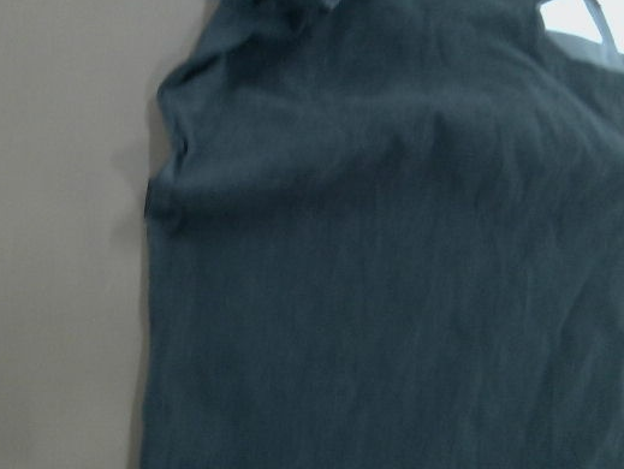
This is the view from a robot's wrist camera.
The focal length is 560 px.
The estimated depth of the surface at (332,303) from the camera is 10.2 inches.
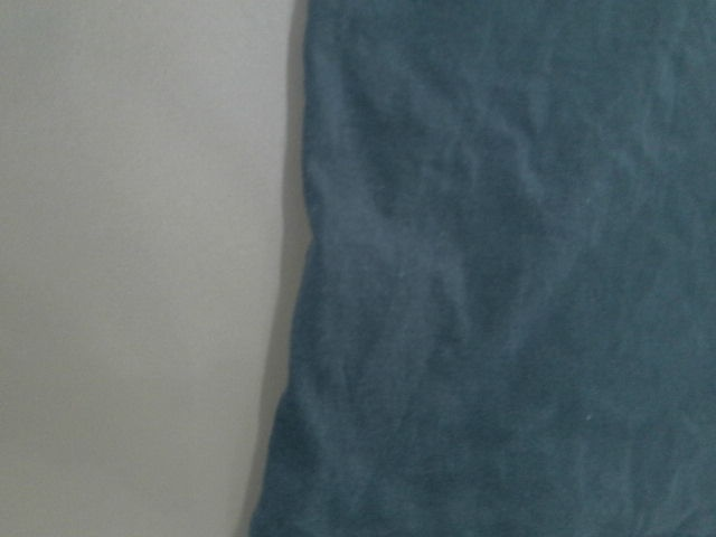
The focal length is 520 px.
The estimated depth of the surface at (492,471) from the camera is 7.0 inches.
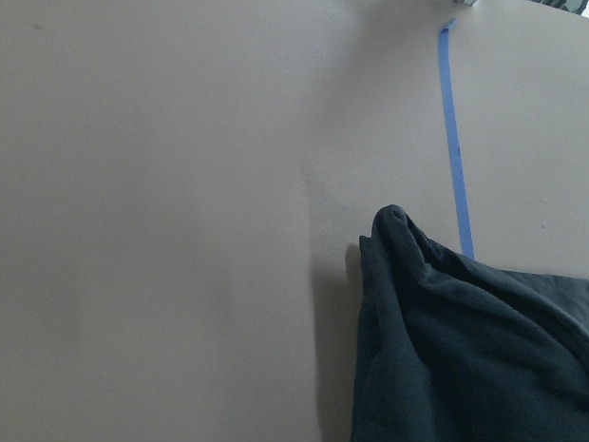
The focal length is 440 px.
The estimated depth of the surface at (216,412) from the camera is 9.1 inches.
